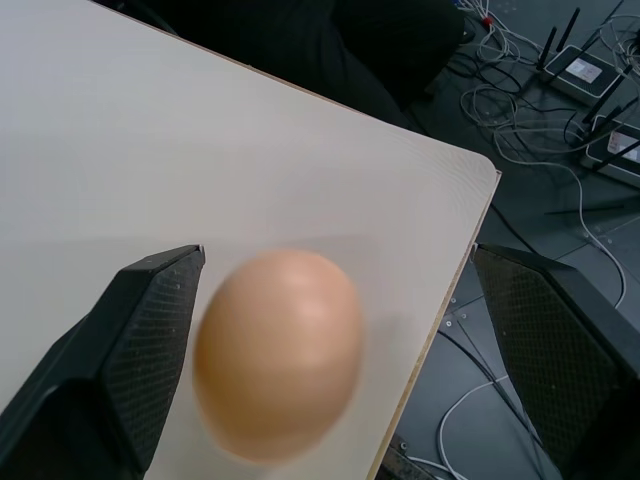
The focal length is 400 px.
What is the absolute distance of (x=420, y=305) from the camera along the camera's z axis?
141mm

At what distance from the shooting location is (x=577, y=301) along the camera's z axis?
0.218 feet

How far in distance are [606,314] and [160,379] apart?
7.8 cm

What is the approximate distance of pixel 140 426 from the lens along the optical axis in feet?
0.213

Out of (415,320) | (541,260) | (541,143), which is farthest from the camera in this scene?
(541,143)

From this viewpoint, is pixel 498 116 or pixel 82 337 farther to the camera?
pixel 498 116

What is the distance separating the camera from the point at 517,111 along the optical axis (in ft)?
3.716

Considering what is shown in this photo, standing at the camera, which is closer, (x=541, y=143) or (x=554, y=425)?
(x=554, y=425)

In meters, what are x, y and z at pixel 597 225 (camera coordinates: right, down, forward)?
(0.716, -0.033, 0.990)

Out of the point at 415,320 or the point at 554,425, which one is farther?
the point at 415,320

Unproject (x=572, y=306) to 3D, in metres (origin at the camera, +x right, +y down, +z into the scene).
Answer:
(0.044, 0.012, 0.066)

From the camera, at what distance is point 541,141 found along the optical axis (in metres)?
1.082

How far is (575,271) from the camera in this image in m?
0.073

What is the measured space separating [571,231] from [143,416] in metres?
1.135

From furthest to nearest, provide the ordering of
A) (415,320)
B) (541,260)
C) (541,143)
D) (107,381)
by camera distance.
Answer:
(541,143)
(415,320)
(541,260)
(107,381)

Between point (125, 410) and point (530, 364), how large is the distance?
0.072 metres

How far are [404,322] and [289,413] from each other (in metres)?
0.061

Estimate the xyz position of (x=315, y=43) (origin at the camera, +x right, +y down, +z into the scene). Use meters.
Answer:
(0.001, -0.293, 0.590)

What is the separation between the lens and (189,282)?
92 mm

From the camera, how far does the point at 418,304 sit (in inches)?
5.55

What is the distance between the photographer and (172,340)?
79mm

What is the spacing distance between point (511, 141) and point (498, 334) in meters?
1.148

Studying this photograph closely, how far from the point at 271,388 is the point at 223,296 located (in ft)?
0.085
